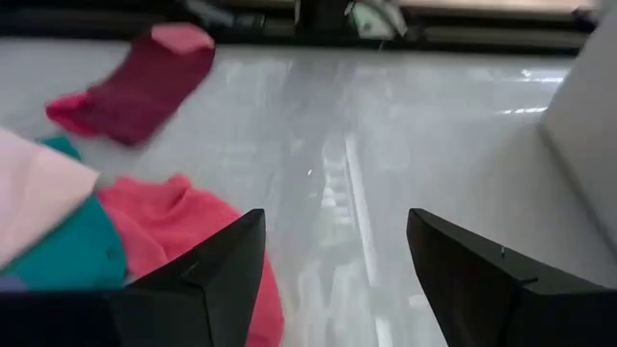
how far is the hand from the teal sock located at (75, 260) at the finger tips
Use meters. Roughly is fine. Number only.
0.17
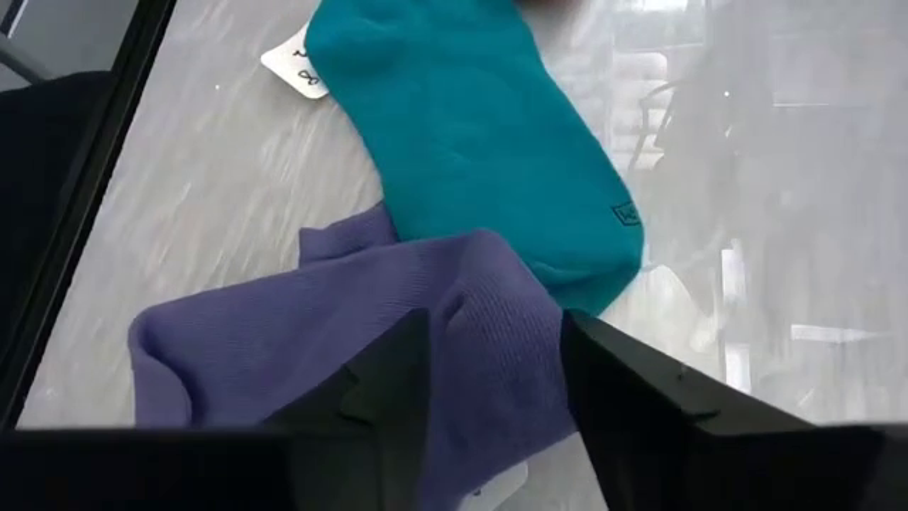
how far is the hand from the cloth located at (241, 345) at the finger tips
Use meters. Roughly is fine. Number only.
0.09
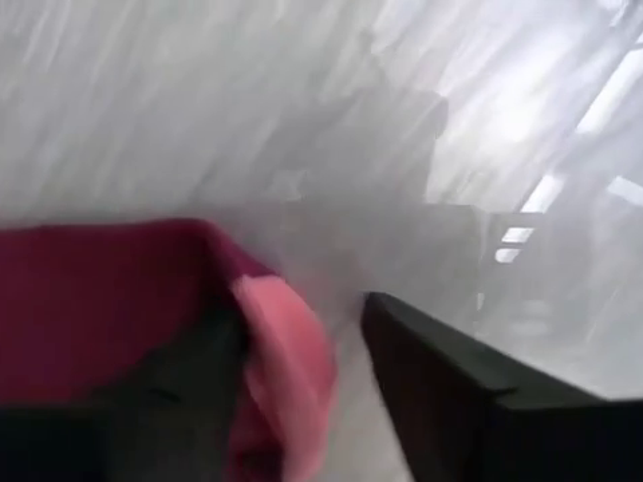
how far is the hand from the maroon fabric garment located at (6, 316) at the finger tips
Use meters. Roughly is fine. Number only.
0.08
